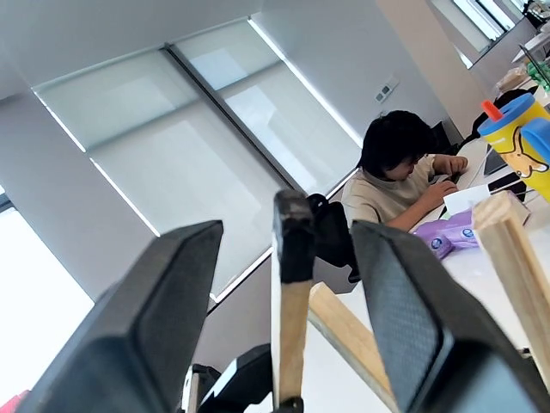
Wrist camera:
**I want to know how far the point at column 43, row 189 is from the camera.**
60.5 in

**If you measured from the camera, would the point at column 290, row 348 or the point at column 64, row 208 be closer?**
the point at column 290, row 348

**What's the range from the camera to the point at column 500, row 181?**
27.6 in

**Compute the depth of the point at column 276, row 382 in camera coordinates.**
4.8 in

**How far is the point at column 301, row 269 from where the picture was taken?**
3.1 in

